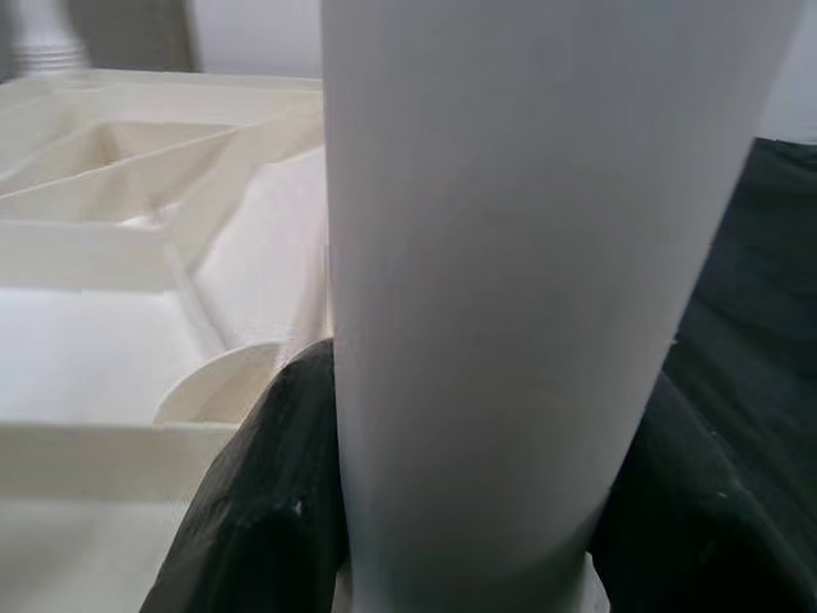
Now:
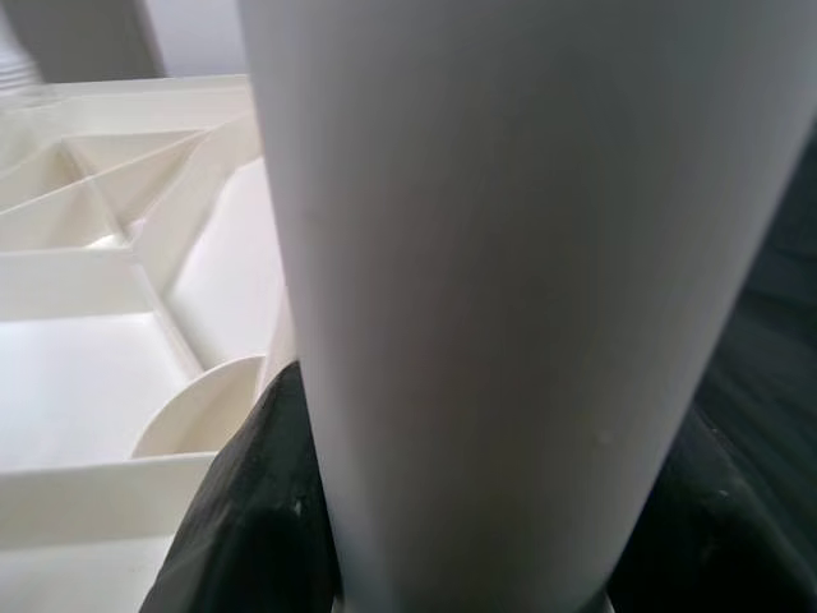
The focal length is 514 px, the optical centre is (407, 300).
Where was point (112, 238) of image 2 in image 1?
[145, 218]
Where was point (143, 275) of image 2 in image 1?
[173, 255]
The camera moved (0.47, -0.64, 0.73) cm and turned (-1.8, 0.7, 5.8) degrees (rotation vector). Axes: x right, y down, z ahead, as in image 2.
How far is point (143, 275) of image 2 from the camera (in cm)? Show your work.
Match in image 1: (173, 255)
Lens distortion: small
Corrected for the turn = (173, 255) rotated by (1.8, -0.7, -5.8) degrees = (161, 263)
Shift in x = 161 - 143 = 18 px
Pixels from centre = 161 - 407 = -246 px
Depth = (focal length * move right - pixels from centre * move ahead) / shift = (514 * 0.47 - (-246) * 0.73) / 18 = (241.58 - (-179.58)) / 18 = 421.16 / 18 = 23.4 cm
